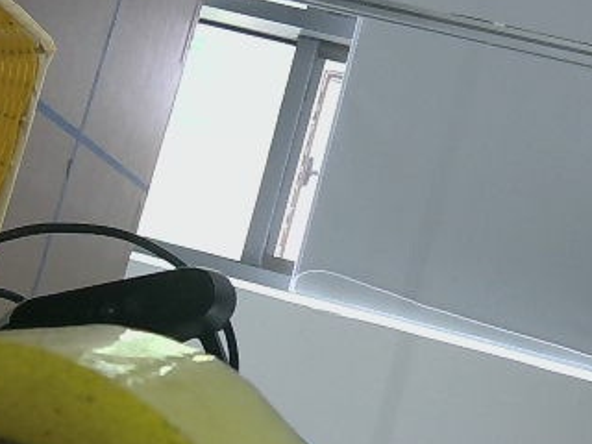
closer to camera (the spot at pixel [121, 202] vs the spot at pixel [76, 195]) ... spot at pixel [76, 195]
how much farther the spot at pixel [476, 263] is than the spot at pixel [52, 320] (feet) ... 6.6
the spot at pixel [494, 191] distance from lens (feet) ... 7.6
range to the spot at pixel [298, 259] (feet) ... 7.7
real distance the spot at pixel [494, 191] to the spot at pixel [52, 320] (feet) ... 6.9
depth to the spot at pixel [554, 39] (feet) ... 4.5
